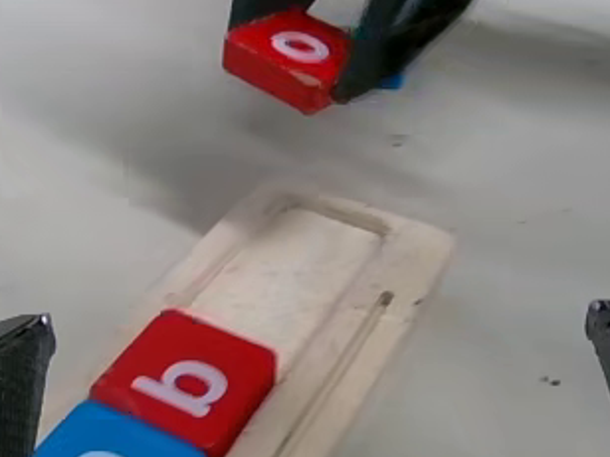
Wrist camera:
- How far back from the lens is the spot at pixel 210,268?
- 0.207 m.
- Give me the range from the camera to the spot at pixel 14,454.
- 0.085 m.
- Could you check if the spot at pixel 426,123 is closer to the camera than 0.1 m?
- No.
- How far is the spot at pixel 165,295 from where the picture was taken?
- 0.198 m.
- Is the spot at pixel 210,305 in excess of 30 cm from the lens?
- No.
